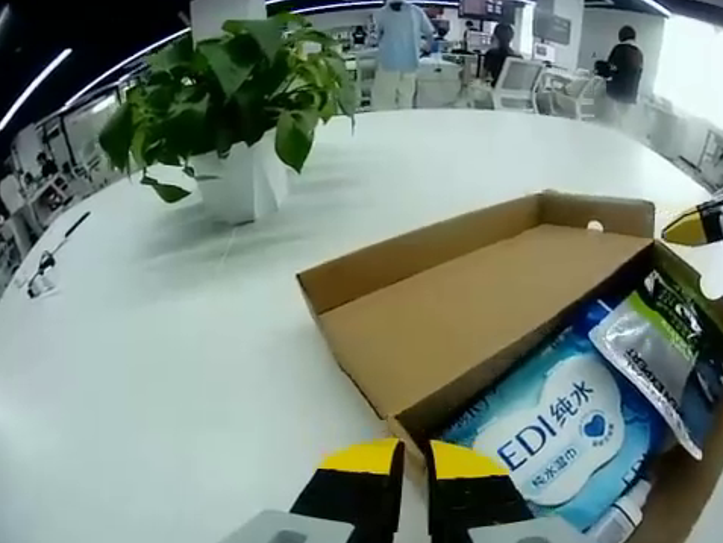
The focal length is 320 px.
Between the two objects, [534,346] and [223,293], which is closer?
[534,346]

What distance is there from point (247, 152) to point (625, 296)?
437 millimetres

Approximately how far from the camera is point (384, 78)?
228.0cm

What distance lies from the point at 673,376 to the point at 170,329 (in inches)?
18.40

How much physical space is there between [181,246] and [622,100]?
137.49 inches

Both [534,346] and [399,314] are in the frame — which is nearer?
[534,346]

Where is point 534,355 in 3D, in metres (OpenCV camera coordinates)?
(0.109, 0.053, 0.177)

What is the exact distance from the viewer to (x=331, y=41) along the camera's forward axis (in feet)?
1.285

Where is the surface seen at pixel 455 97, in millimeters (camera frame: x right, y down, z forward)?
(801, -1629, 2560)

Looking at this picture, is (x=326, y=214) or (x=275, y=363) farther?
(x=326, y=214)

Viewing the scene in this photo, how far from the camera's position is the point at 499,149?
59.7 cm

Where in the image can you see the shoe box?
[370,296]

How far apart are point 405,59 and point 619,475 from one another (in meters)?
2.690

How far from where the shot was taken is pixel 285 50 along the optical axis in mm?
316

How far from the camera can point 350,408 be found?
232 mm

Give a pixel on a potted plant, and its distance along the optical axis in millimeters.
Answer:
(234, 111), 311 millimeters

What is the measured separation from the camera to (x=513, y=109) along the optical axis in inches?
83.96

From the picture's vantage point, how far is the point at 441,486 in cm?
6.9

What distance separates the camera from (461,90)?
8.163 feet

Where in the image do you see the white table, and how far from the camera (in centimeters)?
(143,354), 29.7 centimeters
